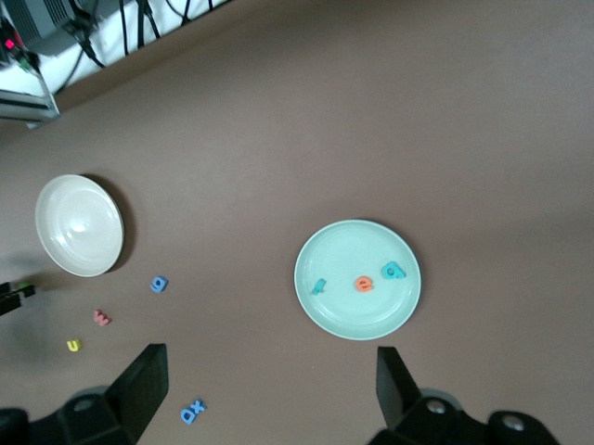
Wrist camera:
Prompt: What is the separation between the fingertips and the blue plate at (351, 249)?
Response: 0.428 m

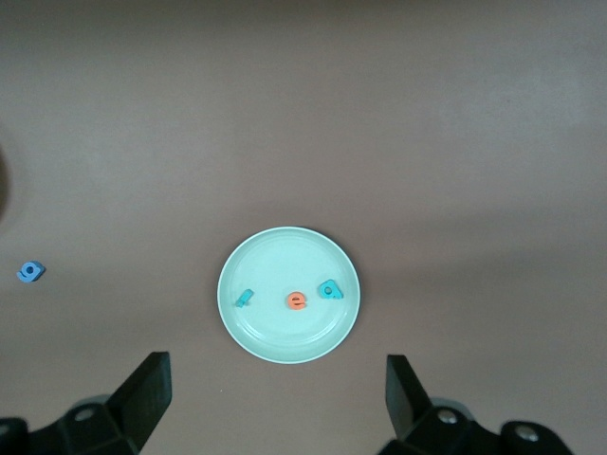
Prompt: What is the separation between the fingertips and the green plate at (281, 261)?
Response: 0.360 m

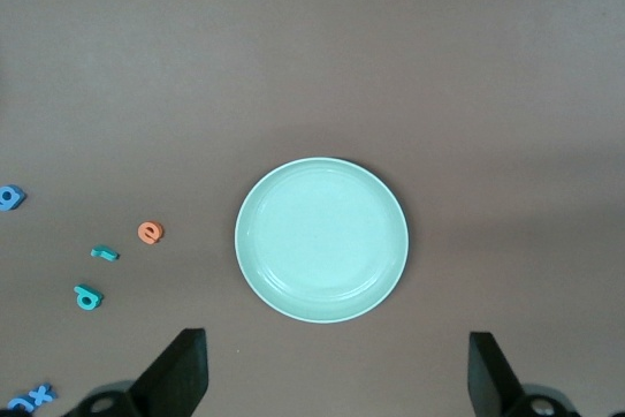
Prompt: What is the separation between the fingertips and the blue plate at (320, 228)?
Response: 0.367 m

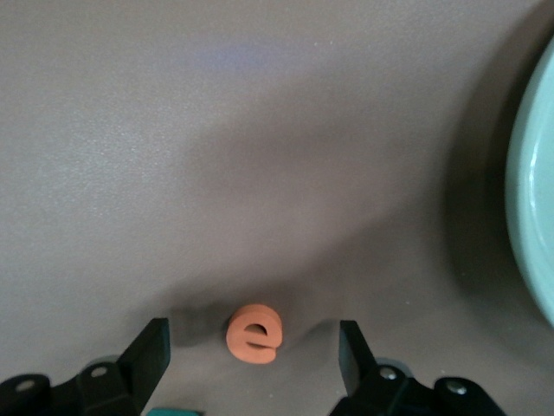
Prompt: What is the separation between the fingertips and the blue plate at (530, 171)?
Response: 0.133 m

